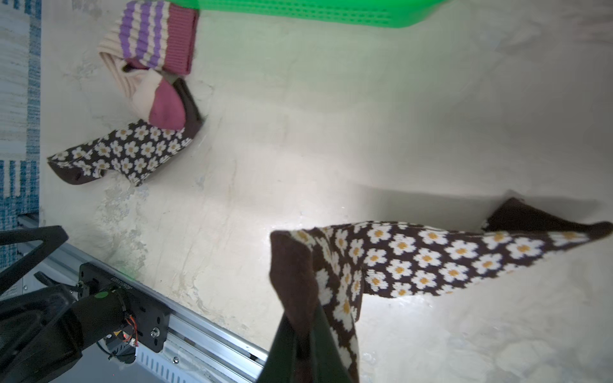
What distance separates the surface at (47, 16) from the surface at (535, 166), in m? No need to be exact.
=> approx 0.70 m
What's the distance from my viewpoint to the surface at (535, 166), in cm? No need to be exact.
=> Its depth is about 18 cm.
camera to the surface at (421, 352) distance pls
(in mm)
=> Around 219 mm.
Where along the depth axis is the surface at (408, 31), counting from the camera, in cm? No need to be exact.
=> Close to 20 cm.
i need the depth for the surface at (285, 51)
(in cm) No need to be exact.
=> Looks like 24 cm.
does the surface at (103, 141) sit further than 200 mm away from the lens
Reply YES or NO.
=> YES
